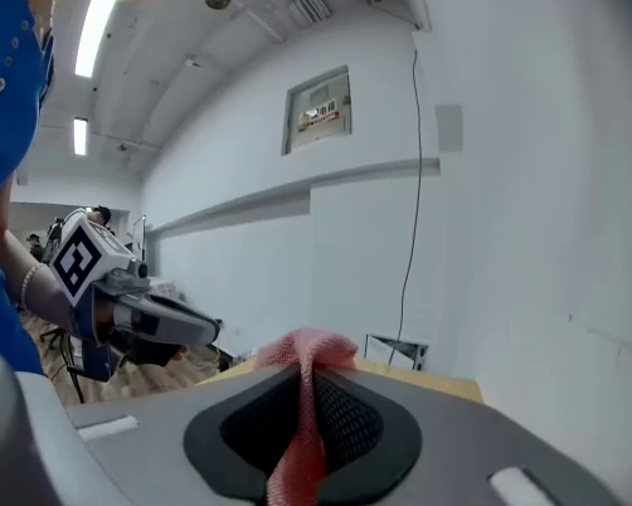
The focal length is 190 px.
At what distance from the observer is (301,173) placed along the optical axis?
3.389 ft

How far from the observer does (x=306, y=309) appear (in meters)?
1.17

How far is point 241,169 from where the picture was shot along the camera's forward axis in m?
1.33

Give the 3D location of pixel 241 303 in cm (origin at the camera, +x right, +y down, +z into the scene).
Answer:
(-63.2, 42.7, 149.4)

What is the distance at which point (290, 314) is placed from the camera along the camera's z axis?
1231mm

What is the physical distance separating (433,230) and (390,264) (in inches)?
9.27

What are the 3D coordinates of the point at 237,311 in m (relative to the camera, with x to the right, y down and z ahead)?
(-0.685, 0.505, 1.523)

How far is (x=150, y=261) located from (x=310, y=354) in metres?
4.25

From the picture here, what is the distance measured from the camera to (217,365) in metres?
1.50

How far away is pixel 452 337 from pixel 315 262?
29.20 inches

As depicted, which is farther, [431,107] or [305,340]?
[431,107]

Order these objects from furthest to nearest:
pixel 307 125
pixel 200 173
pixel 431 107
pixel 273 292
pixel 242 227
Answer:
pixel 200 173
pixel 242 227
pixel 273 292
pixel 307 125
pixel 431 107

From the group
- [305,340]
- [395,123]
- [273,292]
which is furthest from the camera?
[273,292]

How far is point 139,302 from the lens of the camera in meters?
0.13

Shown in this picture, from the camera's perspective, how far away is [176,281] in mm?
2221

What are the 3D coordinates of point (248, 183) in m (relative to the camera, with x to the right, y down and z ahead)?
(-0.474, -0.503, 1.272)

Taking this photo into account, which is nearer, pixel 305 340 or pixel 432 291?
pixel 305 340

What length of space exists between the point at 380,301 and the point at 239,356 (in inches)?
39.09

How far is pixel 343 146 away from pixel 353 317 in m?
0.87

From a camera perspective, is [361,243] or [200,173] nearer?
[361,243]

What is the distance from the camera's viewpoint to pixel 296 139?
1.12m

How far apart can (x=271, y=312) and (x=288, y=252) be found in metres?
0.47

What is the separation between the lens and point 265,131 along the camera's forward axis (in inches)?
48.00
